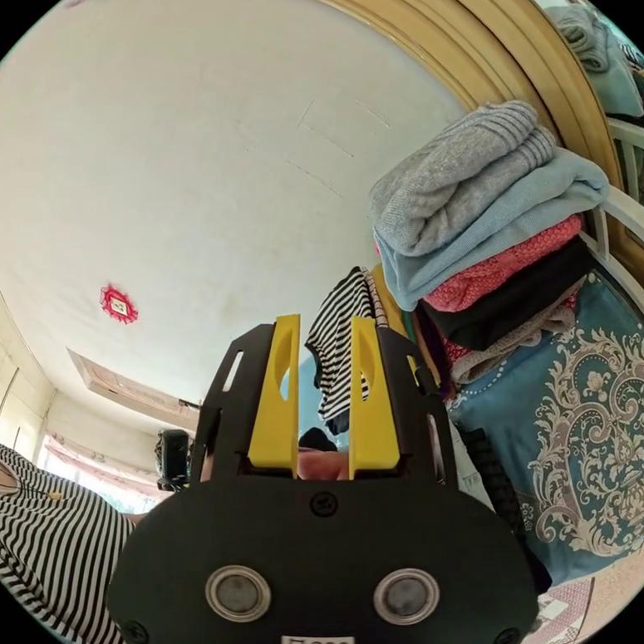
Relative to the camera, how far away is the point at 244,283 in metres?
1.062

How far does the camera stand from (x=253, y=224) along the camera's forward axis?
83.9cm

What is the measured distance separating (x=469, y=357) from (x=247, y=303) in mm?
1017

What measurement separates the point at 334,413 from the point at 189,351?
4.289 feet

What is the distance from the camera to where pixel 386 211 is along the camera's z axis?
0.286 m

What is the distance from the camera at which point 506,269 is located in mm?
297

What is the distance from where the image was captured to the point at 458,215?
248 mm

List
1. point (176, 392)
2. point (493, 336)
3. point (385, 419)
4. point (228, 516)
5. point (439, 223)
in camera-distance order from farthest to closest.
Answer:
point (176, 392) > point (493, 336) > point (439, 223) > point (385, 419) > point (228, 516)

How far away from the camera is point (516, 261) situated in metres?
0.271

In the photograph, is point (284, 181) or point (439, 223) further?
point (284, 181)

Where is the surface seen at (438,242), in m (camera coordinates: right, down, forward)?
(0.154, -0.106, 0.276)

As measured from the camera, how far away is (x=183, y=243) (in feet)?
2.896

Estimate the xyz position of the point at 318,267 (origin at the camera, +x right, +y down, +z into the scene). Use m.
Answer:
(-0.014, -0.238, 0.994)

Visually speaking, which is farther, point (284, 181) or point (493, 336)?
point (284, 181)

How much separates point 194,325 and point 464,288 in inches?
54.85

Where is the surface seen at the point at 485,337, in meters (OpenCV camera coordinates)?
(0.306, 0.029, 0.373)

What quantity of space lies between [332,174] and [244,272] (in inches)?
22.32

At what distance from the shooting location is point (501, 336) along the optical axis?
0.371m

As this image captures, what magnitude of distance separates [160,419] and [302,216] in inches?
126.97

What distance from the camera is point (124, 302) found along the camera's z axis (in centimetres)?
114.8

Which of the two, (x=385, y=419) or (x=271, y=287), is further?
(x=271, y=287)

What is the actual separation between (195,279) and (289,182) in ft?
2.177

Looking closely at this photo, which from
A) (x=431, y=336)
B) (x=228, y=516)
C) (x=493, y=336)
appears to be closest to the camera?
(x=228, y=516)
